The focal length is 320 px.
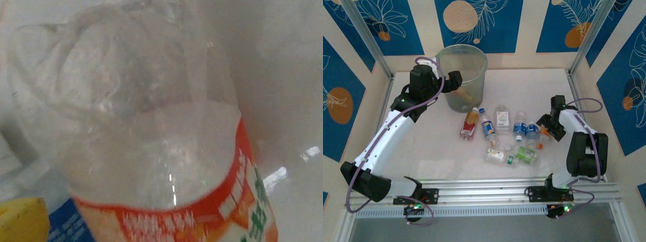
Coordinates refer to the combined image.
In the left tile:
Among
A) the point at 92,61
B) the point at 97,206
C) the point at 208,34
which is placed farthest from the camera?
the point at 208,34

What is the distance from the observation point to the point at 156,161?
7.0cm

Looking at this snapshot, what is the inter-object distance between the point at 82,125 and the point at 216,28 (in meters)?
0.065

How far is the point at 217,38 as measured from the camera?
11.4 centimetres

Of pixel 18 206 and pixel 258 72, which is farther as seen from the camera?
pixel 258 72

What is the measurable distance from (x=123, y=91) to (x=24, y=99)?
3.4cm

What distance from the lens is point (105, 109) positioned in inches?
2.62

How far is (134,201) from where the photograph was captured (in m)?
0.079

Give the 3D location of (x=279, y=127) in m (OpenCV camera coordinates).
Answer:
(0.046, 0.003, 0.122)

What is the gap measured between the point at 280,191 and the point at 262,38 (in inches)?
2.53

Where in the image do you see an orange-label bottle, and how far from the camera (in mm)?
(169, 172), 72 mm

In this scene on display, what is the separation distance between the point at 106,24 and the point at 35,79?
2.6 cm

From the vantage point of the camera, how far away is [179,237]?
81 mm

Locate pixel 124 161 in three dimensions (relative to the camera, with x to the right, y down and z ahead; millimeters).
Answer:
(-8, 9, 73)

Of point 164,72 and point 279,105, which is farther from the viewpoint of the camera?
point 279,105

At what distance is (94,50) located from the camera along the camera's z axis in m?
0.064

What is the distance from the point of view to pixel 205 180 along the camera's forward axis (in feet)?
0.244

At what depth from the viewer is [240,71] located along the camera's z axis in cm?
11.7
